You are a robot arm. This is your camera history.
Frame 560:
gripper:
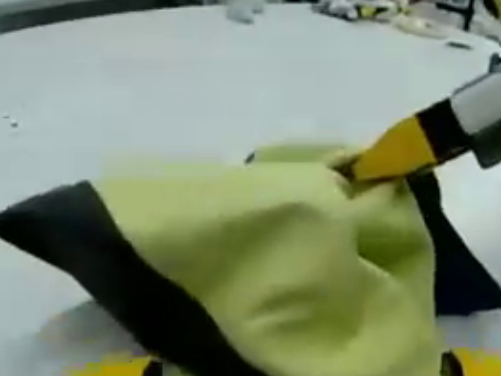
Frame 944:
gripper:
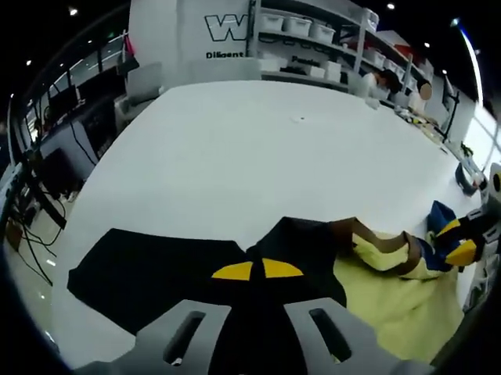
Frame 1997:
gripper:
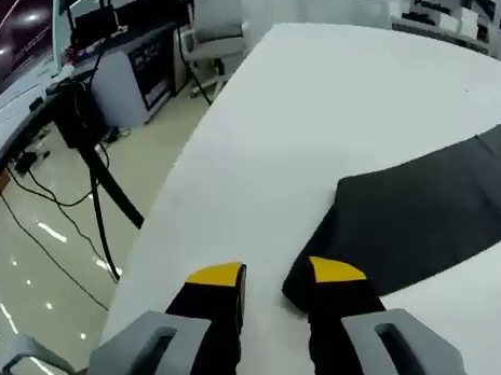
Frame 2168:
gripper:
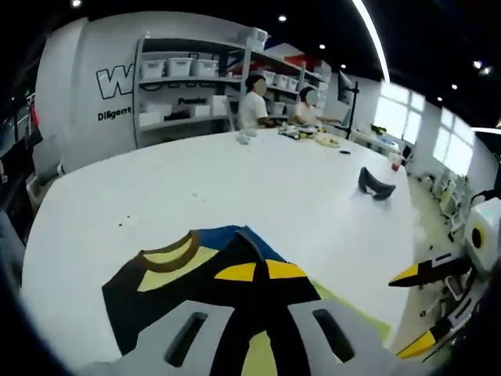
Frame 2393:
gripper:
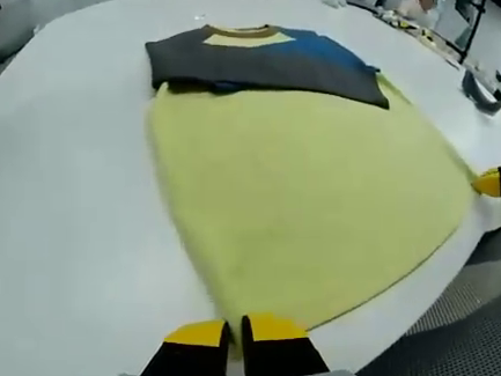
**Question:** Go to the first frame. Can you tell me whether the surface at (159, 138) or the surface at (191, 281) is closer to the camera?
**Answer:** the surface at (191, 281)

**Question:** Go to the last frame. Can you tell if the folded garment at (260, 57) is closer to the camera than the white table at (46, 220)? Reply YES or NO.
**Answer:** NO

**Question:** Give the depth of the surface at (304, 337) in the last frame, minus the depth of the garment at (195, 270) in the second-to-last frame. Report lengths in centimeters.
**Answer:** -16.6 cm

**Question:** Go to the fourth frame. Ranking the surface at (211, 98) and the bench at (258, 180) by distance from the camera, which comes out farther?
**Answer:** the surface at (211, 98)

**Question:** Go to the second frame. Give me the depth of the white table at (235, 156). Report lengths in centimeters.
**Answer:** about 25.1 cm

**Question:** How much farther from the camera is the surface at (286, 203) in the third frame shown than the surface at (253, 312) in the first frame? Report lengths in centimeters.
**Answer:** 3.3 cm

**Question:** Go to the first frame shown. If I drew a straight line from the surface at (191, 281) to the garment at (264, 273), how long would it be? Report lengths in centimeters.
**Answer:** about 3.0 cm

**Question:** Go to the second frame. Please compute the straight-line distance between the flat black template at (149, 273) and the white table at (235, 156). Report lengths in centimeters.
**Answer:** about 19.8 cm

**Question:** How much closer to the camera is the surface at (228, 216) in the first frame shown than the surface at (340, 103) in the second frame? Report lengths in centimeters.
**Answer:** 43.5 cm

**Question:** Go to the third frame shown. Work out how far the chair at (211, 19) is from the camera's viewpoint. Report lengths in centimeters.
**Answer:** about 162.6 cm

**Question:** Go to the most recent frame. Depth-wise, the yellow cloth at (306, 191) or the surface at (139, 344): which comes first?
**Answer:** the surface at (139, 344)

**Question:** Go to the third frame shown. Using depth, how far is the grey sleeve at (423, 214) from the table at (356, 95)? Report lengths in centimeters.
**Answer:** about 21.1 cm

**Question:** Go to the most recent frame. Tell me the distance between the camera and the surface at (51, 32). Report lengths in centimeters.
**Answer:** about 42.4 cm

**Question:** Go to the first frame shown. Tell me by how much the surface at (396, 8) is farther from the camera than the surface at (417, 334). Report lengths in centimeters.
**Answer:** about 115.1 cm

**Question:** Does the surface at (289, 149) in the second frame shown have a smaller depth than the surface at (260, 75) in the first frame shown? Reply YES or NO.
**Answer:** YES

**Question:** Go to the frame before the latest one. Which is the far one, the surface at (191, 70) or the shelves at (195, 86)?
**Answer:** the shelves at (195, 86)

